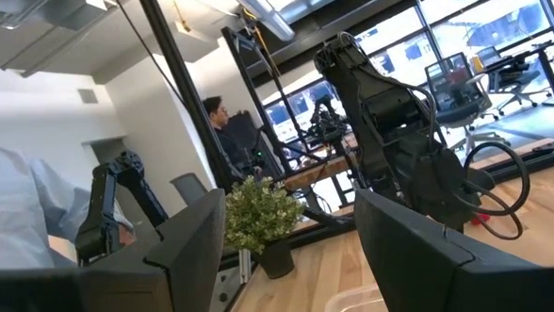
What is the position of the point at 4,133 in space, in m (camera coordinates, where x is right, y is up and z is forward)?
(-2.708, 0.223, 2.934)

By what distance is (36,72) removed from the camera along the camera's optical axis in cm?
329.0

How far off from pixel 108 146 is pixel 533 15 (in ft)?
18.60

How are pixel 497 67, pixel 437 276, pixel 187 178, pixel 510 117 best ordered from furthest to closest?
1. pixel 510 117
2. pixel 497 67
3. pixel 187 178
4. pixel 437 276

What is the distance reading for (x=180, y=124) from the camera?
3.95 m

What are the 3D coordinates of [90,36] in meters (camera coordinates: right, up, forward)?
(-2.072, 1.332, 3.301)

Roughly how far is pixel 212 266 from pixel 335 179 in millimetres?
1816

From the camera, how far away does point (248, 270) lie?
0.76 m

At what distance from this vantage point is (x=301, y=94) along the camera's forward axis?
421.0cm

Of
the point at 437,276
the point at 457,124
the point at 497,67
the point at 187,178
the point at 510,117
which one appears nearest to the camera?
the point at 437,276

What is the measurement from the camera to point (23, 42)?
291.7cm

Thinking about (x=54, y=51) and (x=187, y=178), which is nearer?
(x=187, y=178)

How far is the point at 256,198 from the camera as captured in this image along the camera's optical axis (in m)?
0.65

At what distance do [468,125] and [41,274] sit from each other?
15.016 feet

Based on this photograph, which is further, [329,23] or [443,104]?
[329,23]

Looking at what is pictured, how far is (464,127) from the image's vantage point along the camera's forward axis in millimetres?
3811

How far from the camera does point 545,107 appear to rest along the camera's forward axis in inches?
160.49

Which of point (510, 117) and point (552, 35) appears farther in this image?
point (510, 117)

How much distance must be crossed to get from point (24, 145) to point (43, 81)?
906 millimetres

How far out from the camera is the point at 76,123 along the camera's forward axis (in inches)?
143.94

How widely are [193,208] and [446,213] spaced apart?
1.298ft

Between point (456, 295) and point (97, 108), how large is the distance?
4672 millimetres

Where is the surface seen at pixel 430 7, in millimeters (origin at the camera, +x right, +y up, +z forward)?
(2032, 1976, 4051)
